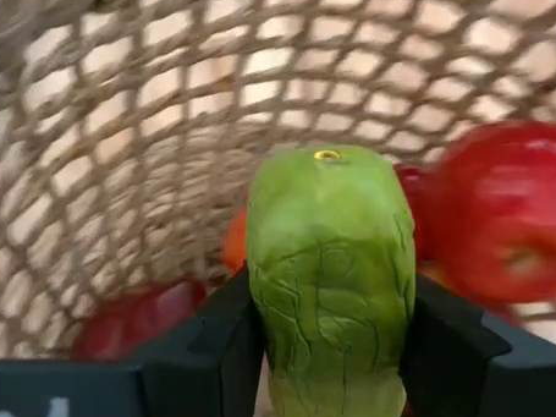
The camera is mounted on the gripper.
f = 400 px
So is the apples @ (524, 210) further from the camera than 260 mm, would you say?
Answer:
nope
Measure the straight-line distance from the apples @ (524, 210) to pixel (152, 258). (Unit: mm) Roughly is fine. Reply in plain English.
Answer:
roughly 221 mm
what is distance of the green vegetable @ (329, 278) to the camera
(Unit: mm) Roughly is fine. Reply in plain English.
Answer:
75 mm or so.
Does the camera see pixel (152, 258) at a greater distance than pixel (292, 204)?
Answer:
yep
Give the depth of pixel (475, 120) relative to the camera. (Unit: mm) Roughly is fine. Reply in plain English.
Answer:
Close to 205 mm.
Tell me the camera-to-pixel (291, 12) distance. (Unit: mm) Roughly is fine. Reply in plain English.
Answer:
Estimated at 169 mm.
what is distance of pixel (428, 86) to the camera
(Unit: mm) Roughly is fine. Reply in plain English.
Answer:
The camera is 201 mm from pixel (428, 86).
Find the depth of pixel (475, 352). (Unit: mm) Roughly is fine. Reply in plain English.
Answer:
61 mm.
